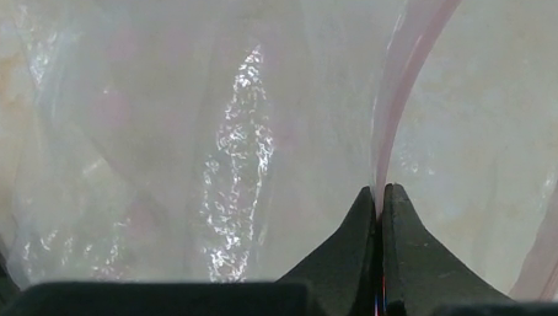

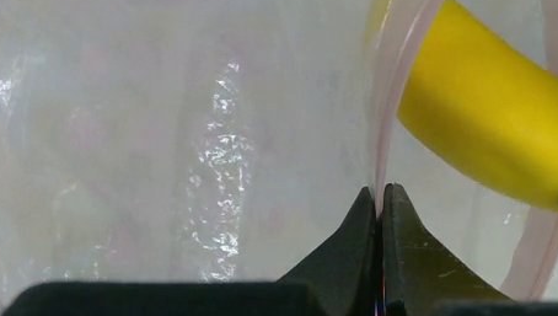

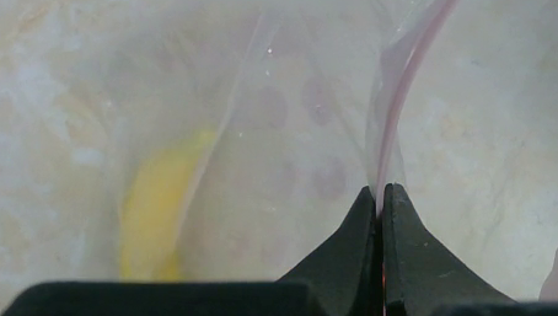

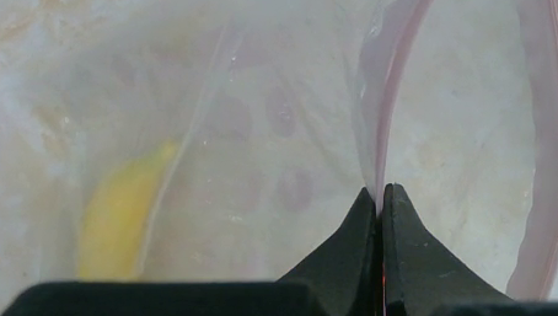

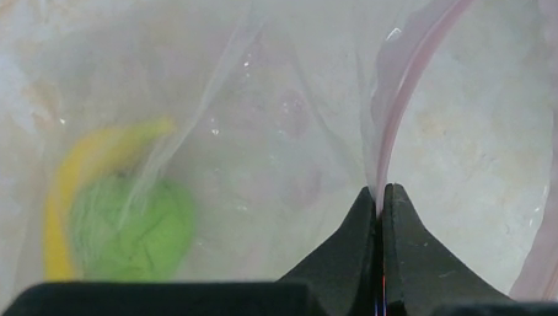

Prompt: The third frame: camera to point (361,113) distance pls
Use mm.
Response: 401 mm or so.

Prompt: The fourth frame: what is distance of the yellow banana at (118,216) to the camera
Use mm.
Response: Its depth is about 399 mm.

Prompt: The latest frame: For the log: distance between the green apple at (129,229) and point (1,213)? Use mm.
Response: Around 85 mm, point to point.

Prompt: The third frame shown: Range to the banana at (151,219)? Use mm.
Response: 402 mm from the camera.

